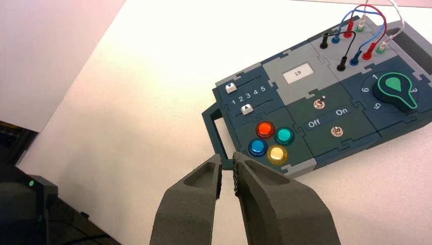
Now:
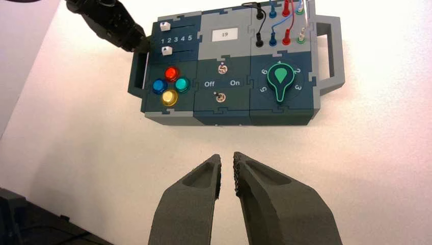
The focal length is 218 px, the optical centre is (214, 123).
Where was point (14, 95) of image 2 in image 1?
[60, 95]
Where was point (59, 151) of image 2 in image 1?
[91, 150]
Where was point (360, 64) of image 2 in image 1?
hidden
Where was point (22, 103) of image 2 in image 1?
[66, 102]
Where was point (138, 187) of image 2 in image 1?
[160, 193]
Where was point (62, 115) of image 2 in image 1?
[99, 116]
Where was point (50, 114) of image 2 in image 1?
[88, 115]
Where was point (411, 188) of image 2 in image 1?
out of view
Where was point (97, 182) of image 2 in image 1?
[121, 183]
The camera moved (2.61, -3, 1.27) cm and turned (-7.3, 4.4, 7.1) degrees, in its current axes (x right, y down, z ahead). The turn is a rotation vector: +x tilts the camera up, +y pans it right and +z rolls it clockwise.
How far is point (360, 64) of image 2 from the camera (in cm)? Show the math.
Match in image 1: hidden, so can't triangulate
Depth ≈ 40.7 cm
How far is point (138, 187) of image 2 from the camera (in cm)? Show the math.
Match in image 1: (160, 193)
Lens distortion: small
Without the rotation = (160, 193) rotated by (7.3, -4.4, -7.1) degrees = (151, 172)
Shift in y = 172 - 187 = -15 px
Pixels from centre = 172 - 123 = 49 px
Depth = (focal length × move down - pixels from centre × move ahead) / shift = (218 × (-3) - 49 × 1.27) / (-15) = (-654 - 62.23) / (-15) = -716.23 / (-15) = 47.7 cm
